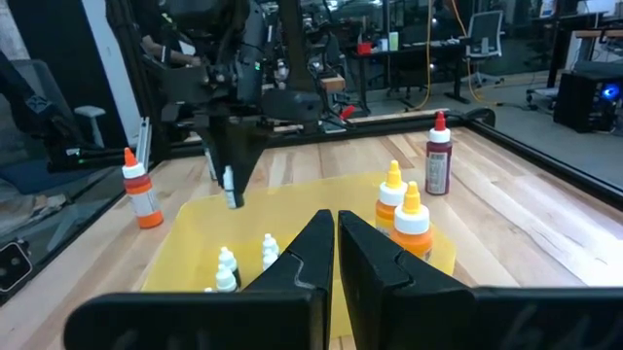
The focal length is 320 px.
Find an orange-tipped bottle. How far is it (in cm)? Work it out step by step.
Pixel: (412, 234)
Opposite edges: (395, 215), (429, 223)
Size in the image = √((429 − 395)² + (223 − 215)²) = 35 px
Physical size ≈ 2.6 cm
Distance from the camera = focal length × physical size / size in the image = 320 × 2.6 / 35 = 23.8 cm
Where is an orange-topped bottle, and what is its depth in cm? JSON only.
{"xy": [392, 189], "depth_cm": 29.1}
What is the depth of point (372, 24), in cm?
369.5
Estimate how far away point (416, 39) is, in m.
3.805
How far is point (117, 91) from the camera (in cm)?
309.5
